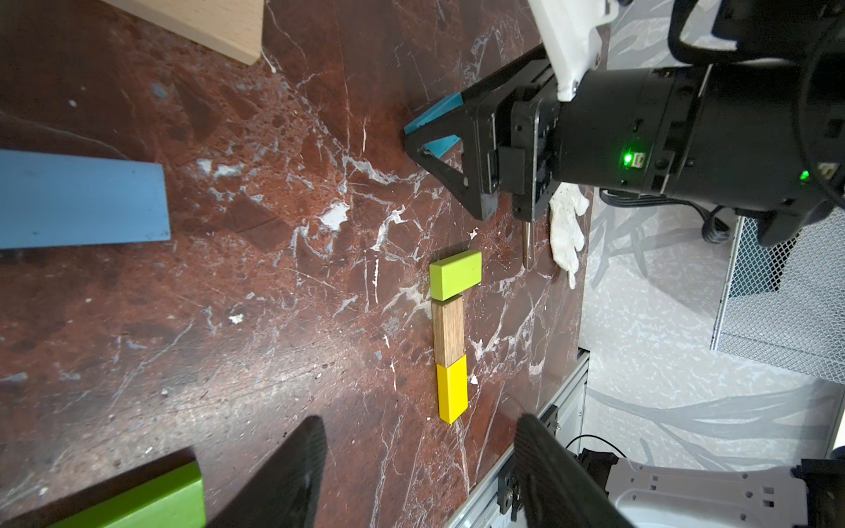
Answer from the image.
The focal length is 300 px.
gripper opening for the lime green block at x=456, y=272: 0.034 meters
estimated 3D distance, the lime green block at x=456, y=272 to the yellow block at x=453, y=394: 0.116 meters
